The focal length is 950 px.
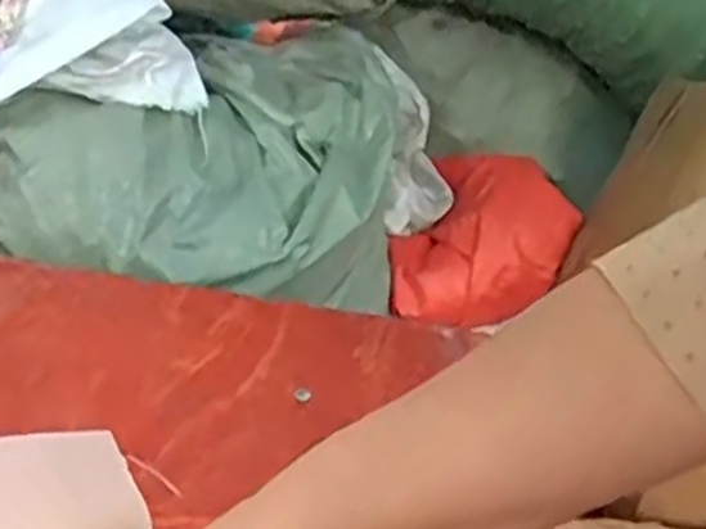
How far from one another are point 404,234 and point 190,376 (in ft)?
1.919

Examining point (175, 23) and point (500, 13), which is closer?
point (175, 23)

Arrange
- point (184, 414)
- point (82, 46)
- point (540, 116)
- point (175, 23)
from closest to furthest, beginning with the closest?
point (184, 414) → point (82, 46) → point (175, 23) → point (540, 116)

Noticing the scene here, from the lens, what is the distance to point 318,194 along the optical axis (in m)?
0.824

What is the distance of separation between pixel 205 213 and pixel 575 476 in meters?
0.523

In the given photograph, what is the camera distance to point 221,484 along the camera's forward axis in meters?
0.517

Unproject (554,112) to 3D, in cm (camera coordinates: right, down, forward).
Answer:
(25.8, -19.5, 121.2)

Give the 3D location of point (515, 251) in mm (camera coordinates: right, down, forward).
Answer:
(184, -15, 1076)

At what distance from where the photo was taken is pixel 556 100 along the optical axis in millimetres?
1203

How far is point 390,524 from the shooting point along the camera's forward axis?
0.900 feet

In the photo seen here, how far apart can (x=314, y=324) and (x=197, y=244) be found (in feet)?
0.490

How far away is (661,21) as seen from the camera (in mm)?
1083

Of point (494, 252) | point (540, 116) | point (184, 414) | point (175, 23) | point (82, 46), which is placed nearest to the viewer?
point (184, 414)

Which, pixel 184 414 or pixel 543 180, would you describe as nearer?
pixel 184 414

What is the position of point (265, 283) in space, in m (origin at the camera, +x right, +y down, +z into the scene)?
(-0.070, 0.015, 0.767)

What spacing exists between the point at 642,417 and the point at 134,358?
395 mm

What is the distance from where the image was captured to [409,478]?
0.274 m

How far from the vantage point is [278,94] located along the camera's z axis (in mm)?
940

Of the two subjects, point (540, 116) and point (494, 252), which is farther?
point (540, 116)

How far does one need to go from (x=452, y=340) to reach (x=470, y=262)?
45.4 centimetres

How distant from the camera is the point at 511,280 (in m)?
1.080

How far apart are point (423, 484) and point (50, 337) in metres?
0.390

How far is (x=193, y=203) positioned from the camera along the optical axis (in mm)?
745
